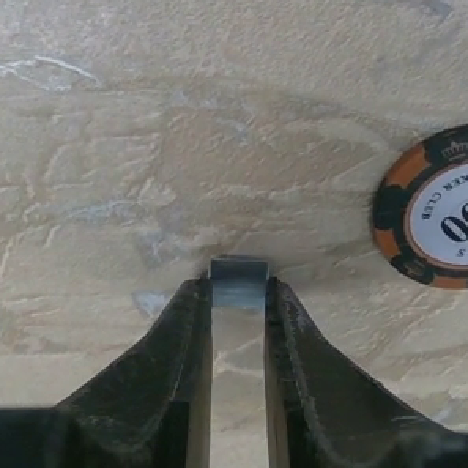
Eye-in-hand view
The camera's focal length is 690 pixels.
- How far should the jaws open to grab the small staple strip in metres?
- 0.012 meters
